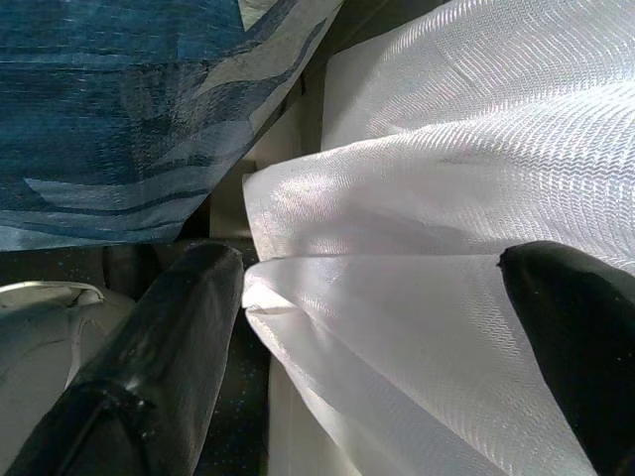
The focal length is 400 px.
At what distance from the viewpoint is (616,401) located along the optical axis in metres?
0.064

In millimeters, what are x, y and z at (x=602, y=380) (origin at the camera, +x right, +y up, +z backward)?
(47, -24, -66)

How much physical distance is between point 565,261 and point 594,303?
0.014 meters

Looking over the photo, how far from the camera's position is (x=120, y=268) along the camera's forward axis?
0.563m

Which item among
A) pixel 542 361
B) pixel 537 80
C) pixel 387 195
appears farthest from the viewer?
pixel 387 195

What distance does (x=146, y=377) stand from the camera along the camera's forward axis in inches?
2.23

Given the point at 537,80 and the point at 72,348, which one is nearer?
the point at 537,80

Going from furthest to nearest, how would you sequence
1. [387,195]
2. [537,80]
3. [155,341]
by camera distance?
[387,195], [537,80], [155,341]

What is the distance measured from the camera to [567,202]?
0.321 ft

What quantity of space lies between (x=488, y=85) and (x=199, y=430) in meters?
0.150

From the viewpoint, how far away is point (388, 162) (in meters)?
0.182

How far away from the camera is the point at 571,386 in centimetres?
7.5

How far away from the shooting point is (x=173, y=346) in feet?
0.204

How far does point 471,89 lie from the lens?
0.532 ft

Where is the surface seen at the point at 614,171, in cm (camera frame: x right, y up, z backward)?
(7.1, 1.5, -9.6)

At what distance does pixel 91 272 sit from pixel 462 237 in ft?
1.880

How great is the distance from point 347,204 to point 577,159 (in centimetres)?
14.2

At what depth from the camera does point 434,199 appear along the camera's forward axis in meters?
0.147

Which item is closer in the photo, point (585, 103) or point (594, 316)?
point (594, 316)

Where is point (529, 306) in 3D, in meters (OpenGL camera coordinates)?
(0.047, -0.016, -0.088)

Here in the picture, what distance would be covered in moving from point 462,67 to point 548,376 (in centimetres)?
12.9

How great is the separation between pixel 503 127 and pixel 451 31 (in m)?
0.070

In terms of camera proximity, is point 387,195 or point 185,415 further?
point 387,195
